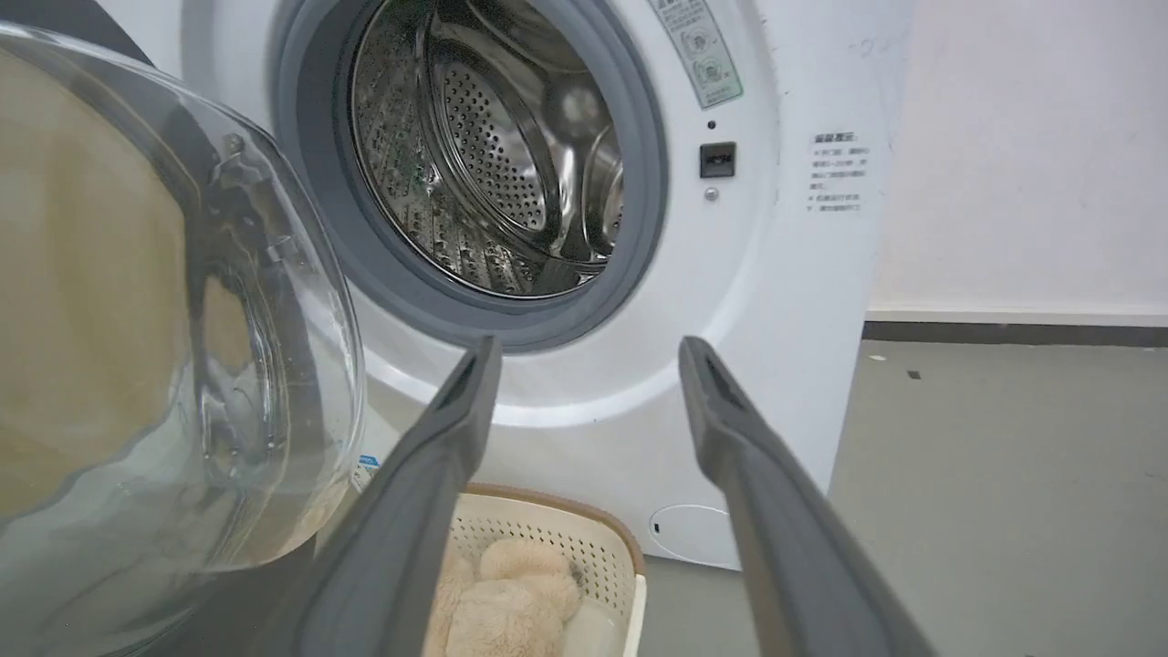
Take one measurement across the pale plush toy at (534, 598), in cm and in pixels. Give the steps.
True span ≈ 12.6 cm
Edge pixels: (460, 598), (579, 598)
Apparent span = 579 − 460 = 119 px
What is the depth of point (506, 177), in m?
0.744
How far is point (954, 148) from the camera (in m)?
0.642
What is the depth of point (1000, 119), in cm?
60.8
